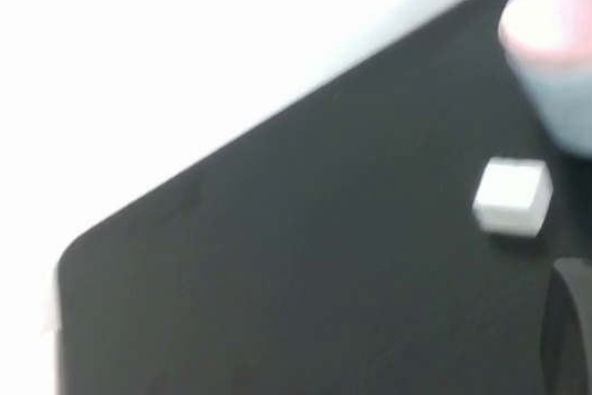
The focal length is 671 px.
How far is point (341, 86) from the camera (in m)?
0.61
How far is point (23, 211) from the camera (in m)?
0.56
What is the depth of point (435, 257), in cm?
42.6
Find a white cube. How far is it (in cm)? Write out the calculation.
Location: (509, 194)
Edges: (476, 192), (548, 201)
Size in the image = sqrt((548 - 476)^2 + (201 - 192)^2) = 73 px
Real size: about 4.4 cm
Distance = focal length * real size / size in the image = 671 * 4.4 / 73 = 40.4 cm
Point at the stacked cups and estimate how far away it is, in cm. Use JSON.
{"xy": [584, 63], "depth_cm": 36.7}
